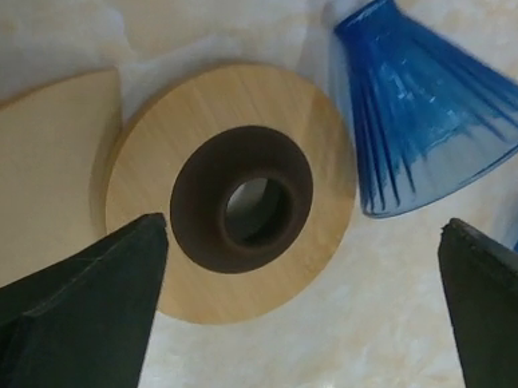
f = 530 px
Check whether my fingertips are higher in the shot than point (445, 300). yes
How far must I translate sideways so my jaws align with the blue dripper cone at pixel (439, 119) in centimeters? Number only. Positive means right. 5.9
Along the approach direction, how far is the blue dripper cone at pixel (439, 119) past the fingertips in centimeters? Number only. 7.7
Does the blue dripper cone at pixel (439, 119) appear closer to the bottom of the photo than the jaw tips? no
